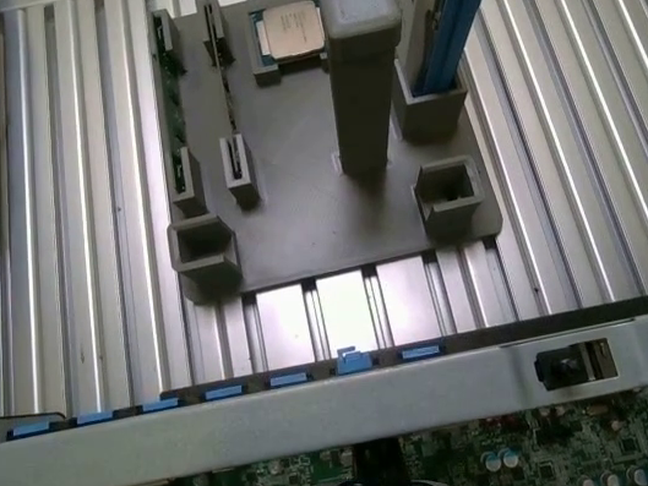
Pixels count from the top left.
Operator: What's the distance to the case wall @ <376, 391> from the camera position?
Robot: 11.9cm
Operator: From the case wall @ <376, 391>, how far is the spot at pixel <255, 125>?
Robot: 25.7cm
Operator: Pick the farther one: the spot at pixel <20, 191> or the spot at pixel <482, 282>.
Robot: the spot at pixel <20, 191>
